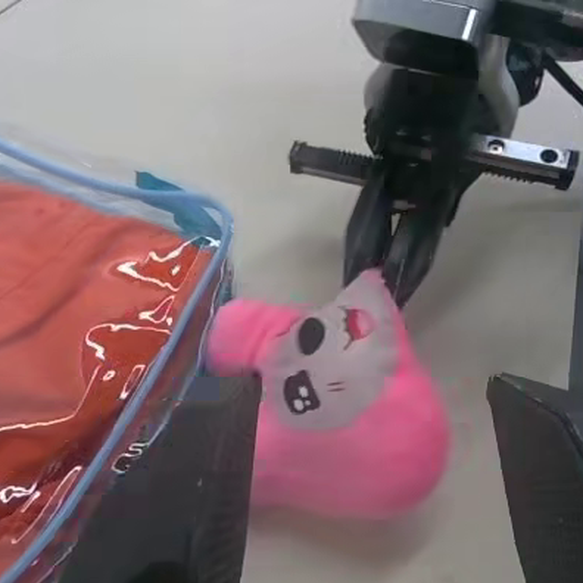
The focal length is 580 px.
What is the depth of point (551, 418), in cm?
7.8
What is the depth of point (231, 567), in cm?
7.6
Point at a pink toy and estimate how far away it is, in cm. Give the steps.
Pixel: (352, 442)
Endpoints: (301, 311), (368, 517)
Span in the image = sqrt((368 - 301)^2 + (517 - 311)^2) = 217 px
Real span: about 7.8 cm
Distance = focal length * real span / span in the image = 580 * 7.8 / 217 = 20.8 cm
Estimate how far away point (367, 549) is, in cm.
19.8
